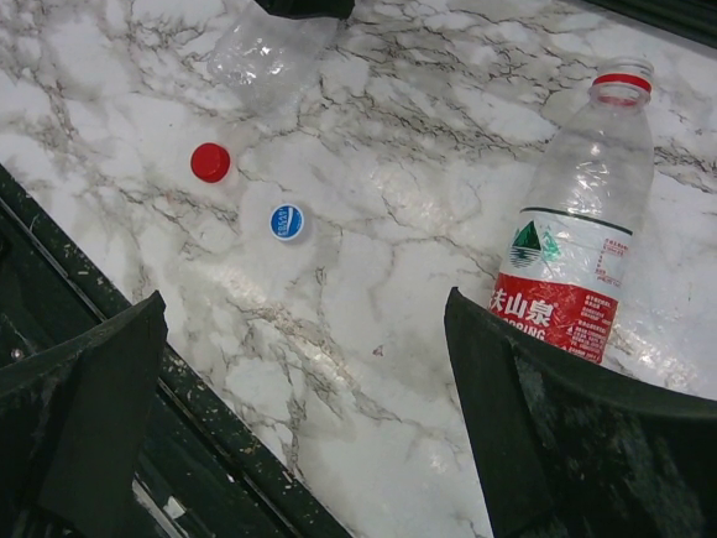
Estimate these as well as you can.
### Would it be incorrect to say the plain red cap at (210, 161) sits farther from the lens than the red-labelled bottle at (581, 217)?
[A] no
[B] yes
[A] no

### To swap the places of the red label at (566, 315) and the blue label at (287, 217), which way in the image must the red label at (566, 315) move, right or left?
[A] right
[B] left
[B] left

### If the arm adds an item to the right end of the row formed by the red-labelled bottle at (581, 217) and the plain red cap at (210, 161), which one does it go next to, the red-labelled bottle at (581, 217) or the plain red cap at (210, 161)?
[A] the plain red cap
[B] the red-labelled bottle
[B] the red-labelled bottle

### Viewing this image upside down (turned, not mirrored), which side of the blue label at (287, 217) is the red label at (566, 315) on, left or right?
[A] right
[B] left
[B] left

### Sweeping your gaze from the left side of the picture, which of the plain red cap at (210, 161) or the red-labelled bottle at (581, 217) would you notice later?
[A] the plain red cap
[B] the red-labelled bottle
[B] the red-labelled bottle

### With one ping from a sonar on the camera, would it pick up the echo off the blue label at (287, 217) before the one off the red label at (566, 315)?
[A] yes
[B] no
[B] no

